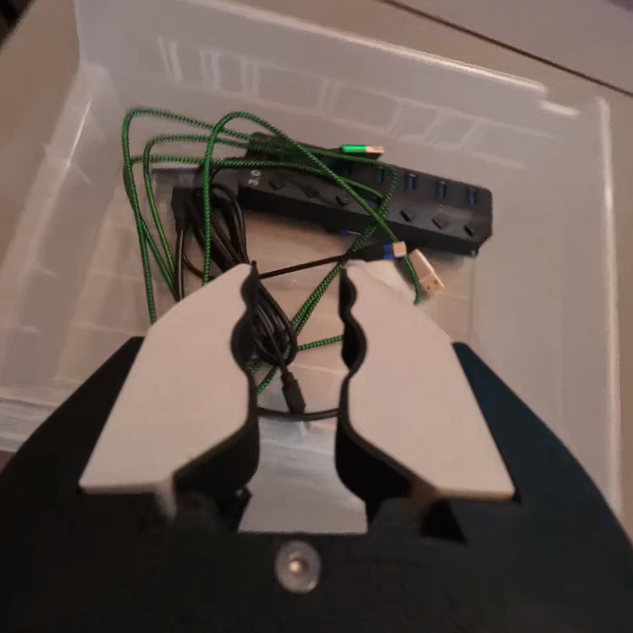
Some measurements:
what is distance of the spot at (x=126, y=227) to the camera
25.5 cm
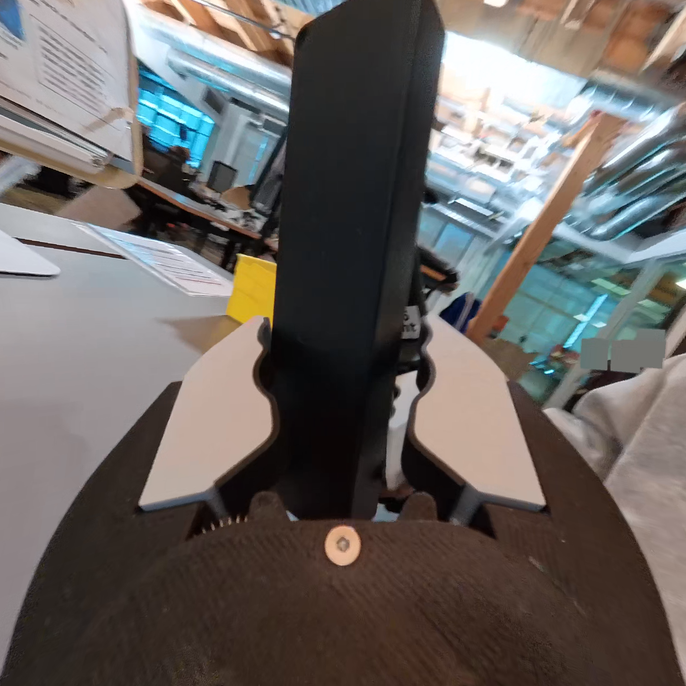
what is distance of the spot at (x=584, y=490) to the camera
6.2 cm
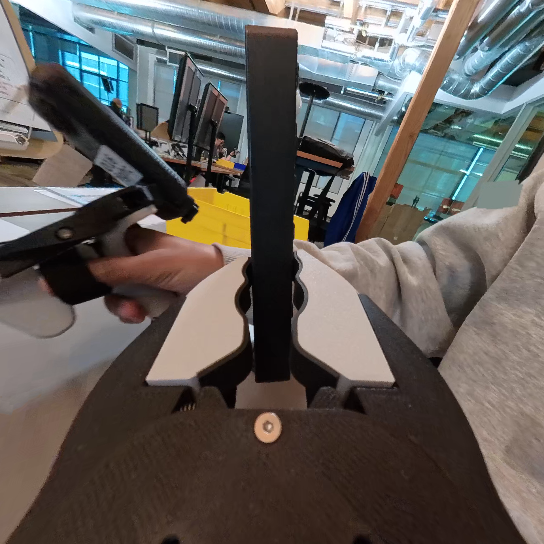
what is distance of the spot at (x=132, y=211) to the camera
16.0 cm
